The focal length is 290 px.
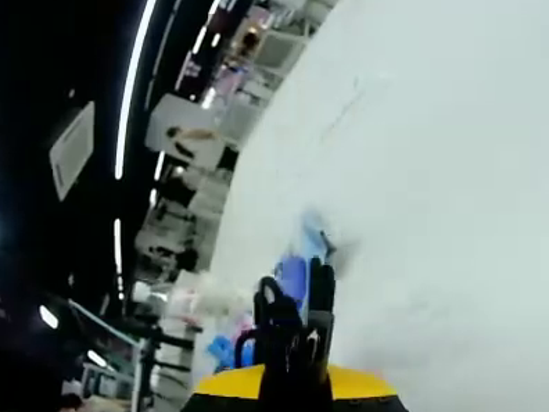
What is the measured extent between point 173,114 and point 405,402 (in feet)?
18.02

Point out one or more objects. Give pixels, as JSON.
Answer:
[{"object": "cable", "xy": [289, 366]}]

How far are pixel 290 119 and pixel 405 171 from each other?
0.46 m

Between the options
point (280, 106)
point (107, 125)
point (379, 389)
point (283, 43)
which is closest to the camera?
point (379, 389)

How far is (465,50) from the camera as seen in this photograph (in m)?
0.18

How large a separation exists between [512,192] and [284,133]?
0.55 meters

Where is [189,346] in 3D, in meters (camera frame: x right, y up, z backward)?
(-0.294, -0.468, -0.882)

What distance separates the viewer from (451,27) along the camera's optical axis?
203mm

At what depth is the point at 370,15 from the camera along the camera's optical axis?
0.41 meters

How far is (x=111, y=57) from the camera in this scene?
3.14 metres

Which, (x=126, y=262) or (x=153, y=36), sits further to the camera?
(x=126, y=262)

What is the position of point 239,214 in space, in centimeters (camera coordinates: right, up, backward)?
(-9.4, -2.2, -77.7)

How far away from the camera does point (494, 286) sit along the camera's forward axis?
110mm

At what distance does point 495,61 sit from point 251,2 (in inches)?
126.77

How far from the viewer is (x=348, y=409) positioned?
2.71 inches

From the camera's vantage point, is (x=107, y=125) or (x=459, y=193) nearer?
(x=459, y=193)

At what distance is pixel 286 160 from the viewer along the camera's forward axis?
1.773 feet

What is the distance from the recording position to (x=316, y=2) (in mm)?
2121
